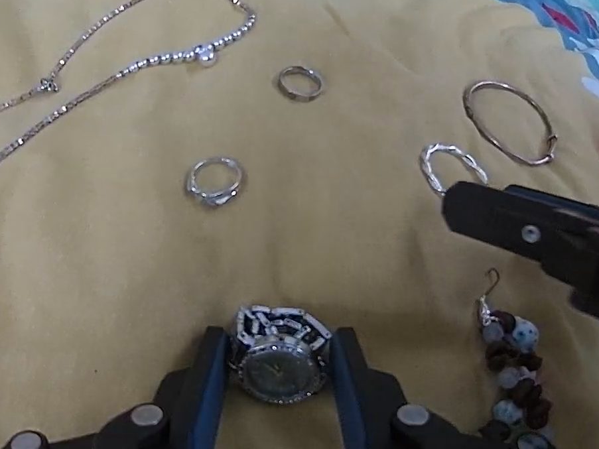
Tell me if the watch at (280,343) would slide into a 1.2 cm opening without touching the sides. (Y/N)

N

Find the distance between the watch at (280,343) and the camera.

approximately 4.3 in

